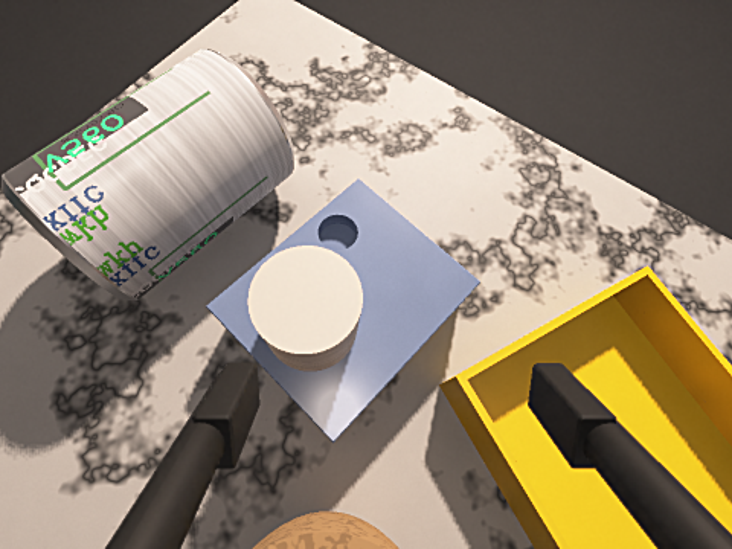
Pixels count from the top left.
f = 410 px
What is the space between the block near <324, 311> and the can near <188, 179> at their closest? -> Roughly 29 millimeters.
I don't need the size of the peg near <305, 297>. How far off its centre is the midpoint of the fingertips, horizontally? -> Roughly 42 millimeters.
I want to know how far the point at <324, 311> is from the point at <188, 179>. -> Roughly 88 millimeters.
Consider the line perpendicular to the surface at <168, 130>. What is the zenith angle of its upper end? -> Roughly 18°.
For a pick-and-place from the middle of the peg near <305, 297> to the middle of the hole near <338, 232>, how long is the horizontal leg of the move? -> Roughly 47 millimeters.
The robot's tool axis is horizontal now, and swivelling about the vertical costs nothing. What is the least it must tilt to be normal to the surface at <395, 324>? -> Roughly 90°.
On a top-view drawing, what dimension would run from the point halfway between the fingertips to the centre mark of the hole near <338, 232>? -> Roughly 81 millimeters.
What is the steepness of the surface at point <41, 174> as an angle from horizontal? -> Roughly 6°.
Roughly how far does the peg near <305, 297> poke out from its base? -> Roughly 39 millimeters.
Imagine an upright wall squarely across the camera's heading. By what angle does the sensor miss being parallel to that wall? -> Roughly 68°.
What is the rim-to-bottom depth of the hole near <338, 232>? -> Roughly 9 millimeters.
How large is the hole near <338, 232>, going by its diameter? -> Roughly 19 millimeters.
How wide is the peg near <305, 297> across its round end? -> Roughly 40 millimeters.
